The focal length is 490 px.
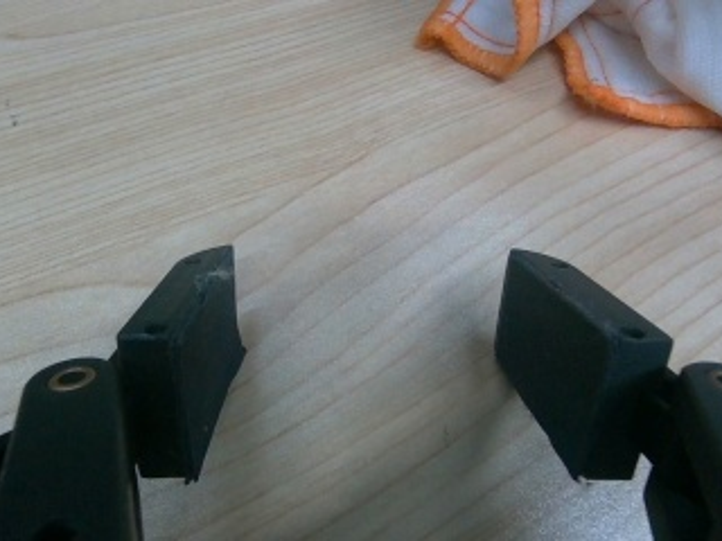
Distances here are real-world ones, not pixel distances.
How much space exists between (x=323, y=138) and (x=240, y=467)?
0.286 ft

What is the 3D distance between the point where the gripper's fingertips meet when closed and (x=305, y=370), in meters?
0.022

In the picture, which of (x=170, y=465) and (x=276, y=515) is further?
(x=276, y=515)

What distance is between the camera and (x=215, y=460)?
0.094m

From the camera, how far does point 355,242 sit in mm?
120

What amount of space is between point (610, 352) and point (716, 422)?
13 millimetres

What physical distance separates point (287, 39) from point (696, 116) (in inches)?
4.82

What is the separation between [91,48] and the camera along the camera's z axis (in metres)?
0.148

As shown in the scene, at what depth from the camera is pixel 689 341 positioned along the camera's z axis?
4.45 inches

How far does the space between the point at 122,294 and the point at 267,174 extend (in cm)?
4.7

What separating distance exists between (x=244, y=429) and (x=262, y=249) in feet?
0.139

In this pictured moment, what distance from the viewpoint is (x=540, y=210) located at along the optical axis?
12.8 centimetres

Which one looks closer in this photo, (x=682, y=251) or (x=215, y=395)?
(x=215, y=395)

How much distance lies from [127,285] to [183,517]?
52 mm

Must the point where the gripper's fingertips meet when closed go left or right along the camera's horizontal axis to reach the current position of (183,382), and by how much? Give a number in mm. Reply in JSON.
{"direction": "left", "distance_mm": 25}

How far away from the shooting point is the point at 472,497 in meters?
0.094

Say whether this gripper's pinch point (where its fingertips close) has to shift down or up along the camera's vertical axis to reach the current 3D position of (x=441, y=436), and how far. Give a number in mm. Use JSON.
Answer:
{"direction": "down", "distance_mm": 26}

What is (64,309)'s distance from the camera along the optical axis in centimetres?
10.6

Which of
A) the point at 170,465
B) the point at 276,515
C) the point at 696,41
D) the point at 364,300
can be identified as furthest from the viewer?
the point at 696,41

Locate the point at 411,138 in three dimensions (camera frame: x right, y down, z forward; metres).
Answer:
(0.014, -0.037, 0.138)

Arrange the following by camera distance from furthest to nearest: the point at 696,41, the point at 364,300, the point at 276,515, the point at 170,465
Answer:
the point at 696,41 → the point at 364,300 → the point at 276,515 → the point at 170,465

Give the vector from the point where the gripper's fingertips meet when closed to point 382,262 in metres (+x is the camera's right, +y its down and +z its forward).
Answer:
(0.004, -0.009, 0.004)

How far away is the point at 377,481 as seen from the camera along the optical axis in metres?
0.094

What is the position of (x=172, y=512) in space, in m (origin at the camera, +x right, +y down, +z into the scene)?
(-0.035, 0.045, 0.089)

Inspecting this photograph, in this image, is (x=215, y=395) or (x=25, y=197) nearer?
(x=215, y=395)

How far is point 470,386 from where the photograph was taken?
105 millimetres

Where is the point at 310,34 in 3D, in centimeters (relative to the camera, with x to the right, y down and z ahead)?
(-1.7, -7.6, 15.7)
